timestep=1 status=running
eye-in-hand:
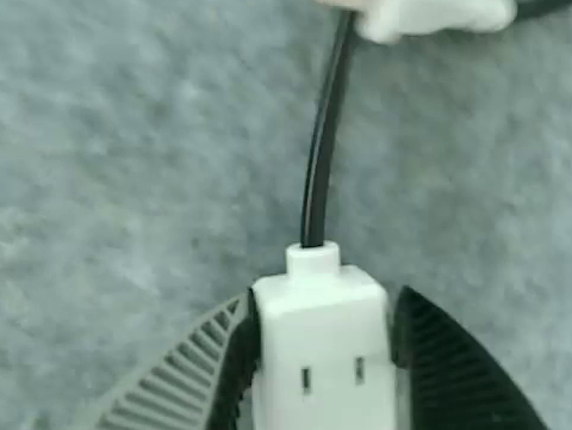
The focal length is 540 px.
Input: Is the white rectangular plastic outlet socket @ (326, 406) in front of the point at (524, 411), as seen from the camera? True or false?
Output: false
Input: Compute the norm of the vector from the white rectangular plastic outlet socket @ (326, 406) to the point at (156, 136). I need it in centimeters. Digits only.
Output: 6.7
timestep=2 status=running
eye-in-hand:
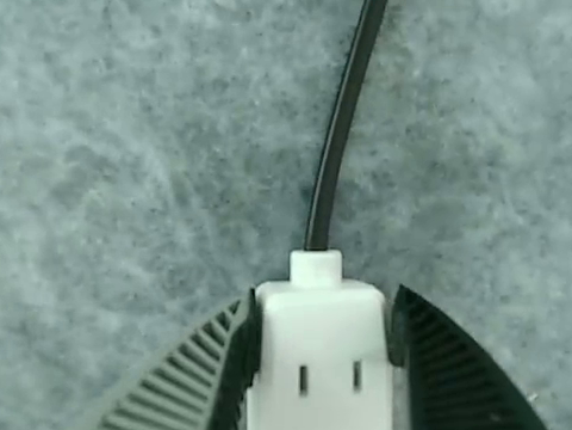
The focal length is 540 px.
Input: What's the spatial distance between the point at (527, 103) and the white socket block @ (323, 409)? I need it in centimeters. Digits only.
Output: 8.8
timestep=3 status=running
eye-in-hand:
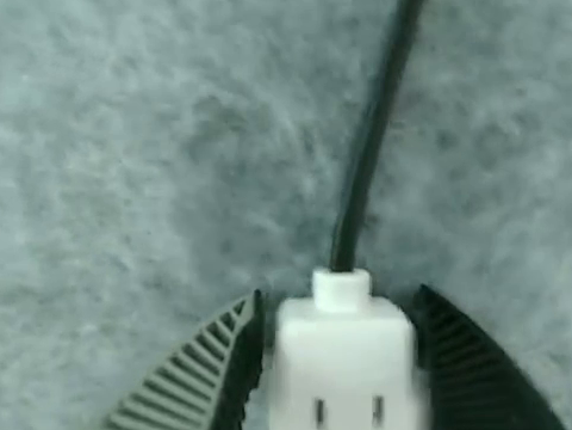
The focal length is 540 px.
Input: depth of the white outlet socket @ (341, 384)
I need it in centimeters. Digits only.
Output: 10.4
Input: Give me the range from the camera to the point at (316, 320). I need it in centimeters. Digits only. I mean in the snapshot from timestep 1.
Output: 10.9
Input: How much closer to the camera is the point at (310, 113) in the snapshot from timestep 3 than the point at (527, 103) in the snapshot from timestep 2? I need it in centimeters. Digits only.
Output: 2.1
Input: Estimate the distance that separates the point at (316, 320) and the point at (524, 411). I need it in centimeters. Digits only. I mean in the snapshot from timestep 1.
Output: 4.2
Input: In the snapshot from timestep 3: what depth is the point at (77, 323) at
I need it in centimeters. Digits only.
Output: 12.0
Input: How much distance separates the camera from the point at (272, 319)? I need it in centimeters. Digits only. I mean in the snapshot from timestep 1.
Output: 10.8
